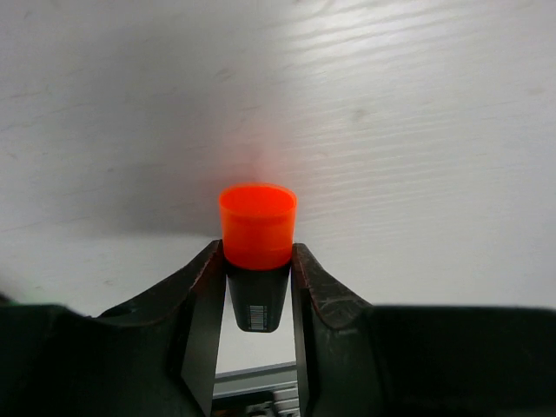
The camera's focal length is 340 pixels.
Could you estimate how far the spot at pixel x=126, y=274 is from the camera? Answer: approx. 167 mm
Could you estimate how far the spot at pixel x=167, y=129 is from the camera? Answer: approx. 115 mm
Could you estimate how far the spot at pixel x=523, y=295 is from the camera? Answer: approx. 221 mm
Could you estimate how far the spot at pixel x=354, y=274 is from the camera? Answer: approx. 186 mm
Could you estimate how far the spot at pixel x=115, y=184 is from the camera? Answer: approx. 129 mm
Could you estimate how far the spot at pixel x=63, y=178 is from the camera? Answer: approx. 125 mm
